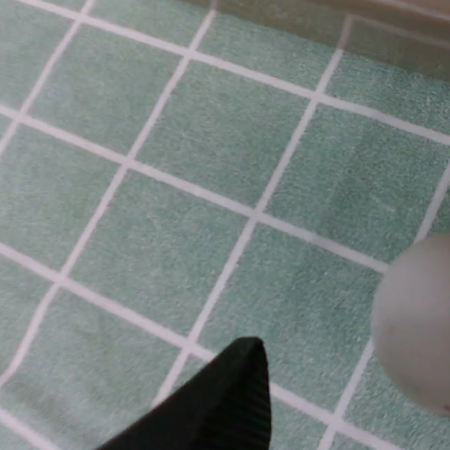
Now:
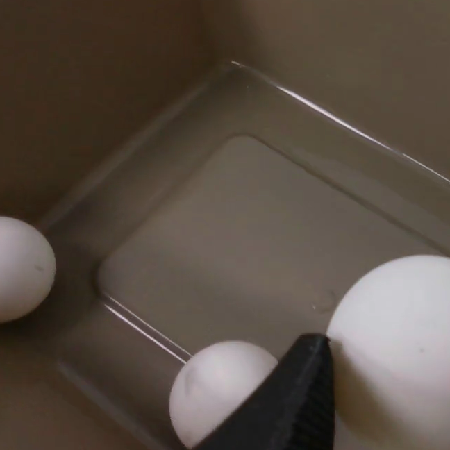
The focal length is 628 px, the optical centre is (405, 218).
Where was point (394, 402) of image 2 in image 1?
moved
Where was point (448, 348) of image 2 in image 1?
moved
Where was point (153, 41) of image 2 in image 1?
out of view
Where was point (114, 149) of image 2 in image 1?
out of view
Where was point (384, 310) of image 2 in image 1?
moved
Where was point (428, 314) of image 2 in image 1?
moved
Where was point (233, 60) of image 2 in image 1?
out of view
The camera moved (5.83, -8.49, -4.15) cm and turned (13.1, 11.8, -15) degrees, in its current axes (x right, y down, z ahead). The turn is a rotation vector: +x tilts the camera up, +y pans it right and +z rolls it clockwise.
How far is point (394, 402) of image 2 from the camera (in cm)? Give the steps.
Same point in image 1: it moved, so can't triangulate
Estimated depth ≈ 10.3 cm
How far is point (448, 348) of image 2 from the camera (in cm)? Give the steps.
Same point in image 1: it moved, so can't triangulate
Estimated depth ≈ 10.4 cm
